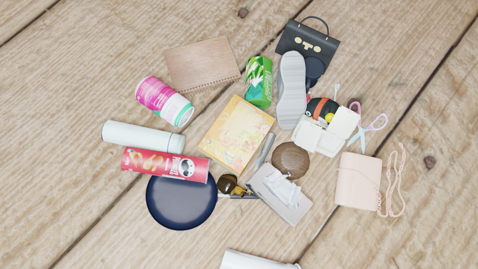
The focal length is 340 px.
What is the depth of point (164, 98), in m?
0.965
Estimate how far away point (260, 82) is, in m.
1.004
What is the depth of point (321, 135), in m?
0.891
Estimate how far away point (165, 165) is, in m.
0.902
